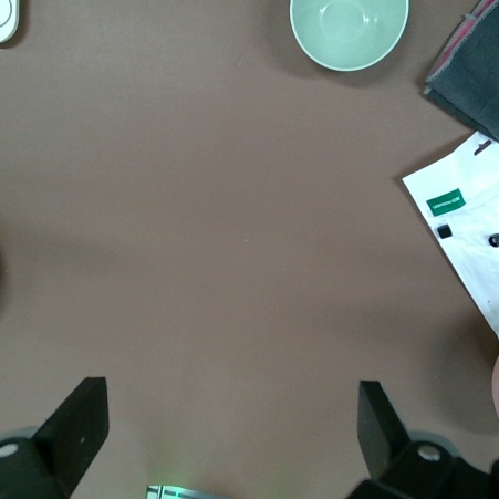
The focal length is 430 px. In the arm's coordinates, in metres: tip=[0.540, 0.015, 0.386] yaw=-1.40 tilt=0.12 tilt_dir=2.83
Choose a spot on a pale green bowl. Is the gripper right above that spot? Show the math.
Pale green bowl: pixel (349, 12)
Where the gripper would land: (270, 215)
Offset right in the picture ≈ 0.089 m
Offset up in the picture ≈ 0.231 m
Picture right, in the arm's axes = (cos(yaw), sin(yaw)) = (cos(-1.40), sin(-1.40)) = (0.170, -0.985)
Picture up, in the arm's axes = (-sin(yaw), cos(yaw)) = (0.985, 0.170)
Move = offset right × picture right + offset up × picture up = 0.089 × (0.170, -0.985) + 0.231 × (0.985, 0.170) = (0.243, -0.048) m
New position = tip + move = (0.540, 0.015) + (0.243, -0.048) = (0.783, -0.033) m
Distance to move = √(0.243² + (-0.048)²) = 0.248 m
Lined up (within 0.02 m)? 0.248 ≥ 0.02, so no
